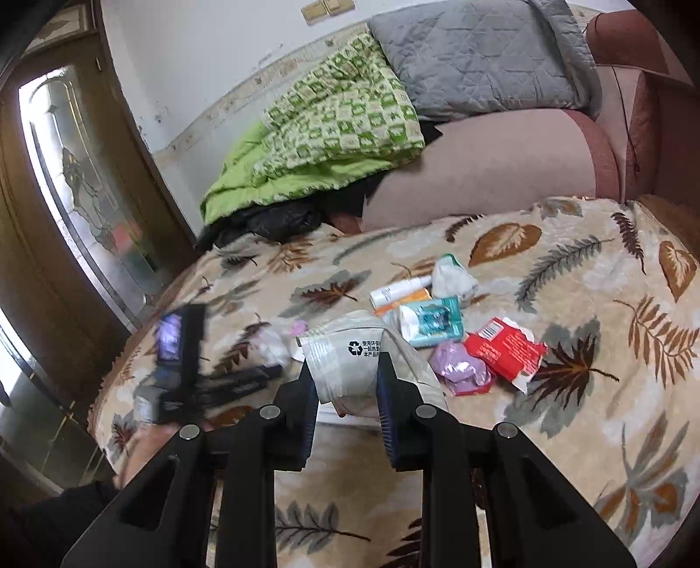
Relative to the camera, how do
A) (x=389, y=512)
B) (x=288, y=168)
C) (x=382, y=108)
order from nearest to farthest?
(x=389, y=512) → (x=382, y=108) → (x=288, y=168)

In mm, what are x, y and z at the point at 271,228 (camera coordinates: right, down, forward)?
(-200, -161, 661)

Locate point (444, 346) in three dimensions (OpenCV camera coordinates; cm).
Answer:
(10.0, 5.8, 26.5)

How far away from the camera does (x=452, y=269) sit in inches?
13.13

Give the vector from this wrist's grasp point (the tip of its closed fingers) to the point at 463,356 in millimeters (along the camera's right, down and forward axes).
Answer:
(114, 30, 119)

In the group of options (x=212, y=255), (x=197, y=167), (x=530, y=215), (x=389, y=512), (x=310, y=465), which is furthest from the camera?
(x=197, y=167)

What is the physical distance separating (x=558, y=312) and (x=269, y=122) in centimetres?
88.5

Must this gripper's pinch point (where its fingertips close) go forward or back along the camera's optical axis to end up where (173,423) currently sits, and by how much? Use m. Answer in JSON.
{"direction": "forward", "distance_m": 0.042}

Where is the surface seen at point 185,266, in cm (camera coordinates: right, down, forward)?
(-82.1, -12.1, 117.5)

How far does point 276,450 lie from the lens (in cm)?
6.8

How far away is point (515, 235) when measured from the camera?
0.415m

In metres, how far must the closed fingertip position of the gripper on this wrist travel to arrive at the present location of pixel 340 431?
0.176

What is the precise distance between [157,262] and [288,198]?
0.855 metres

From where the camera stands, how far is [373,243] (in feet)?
1.890

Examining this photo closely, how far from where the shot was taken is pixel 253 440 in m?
0.066

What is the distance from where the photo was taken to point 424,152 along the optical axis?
1.768 feet

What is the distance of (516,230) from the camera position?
424 millimetres

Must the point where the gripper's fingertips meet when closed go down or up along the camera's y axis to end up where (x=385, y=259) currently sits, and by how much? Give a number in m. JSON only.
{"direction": "up", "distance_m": 0.096}

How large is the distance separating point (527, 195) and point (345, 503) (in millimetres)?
638

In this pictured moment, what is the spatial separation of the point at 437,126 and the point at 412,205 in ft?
0.708

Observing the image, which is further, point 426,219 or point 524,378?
point 426,219

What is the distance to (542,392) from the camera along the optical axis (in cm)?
20.7

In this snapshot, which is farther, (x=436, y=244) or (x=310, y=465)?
(x=436, y=244)

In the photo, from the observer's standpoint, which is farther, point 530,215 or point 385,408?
point 530,215

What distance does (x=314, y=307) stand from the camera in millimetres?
459

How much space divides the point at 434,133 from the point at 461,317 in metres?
0.466

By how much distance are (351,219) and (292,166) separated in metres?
0.204
